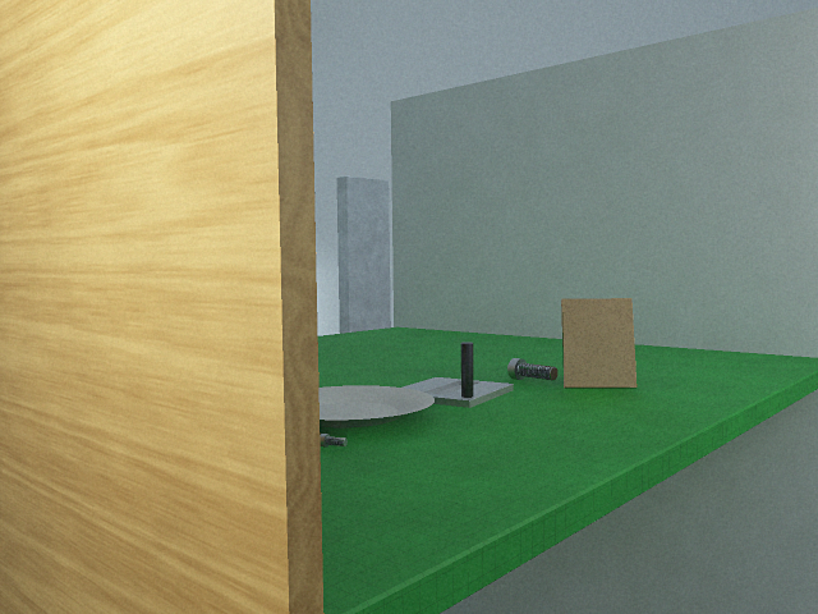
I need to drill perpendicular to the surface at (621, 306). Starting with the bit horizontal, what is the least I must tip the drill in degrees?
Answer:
approximately 17 degrees
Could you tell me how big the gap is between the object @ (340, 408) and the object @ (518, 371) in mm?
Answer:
approximately 210 millimeters
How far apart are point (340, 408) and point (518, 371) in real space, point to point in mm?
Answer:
approximately 311 millimeters
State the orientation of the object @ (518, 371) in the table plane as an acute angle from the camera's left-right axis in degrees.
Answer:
approximately 47 degrees
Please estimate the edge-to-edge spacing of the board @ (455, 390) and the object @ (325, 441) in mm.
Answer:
approximately 217 millimeters
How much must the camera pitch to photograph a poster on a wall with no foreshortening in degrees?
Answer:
approximately 4 degrees
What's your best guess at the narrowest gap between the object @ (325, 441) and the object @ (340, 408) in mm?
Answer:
approximately 32 millimeters
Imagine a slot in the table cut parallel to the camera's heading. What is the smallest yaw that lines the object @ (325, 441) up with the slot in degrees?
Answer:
approximately 66 degrees
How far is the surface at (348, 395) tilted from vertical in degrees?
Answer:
approximately 72 degrees
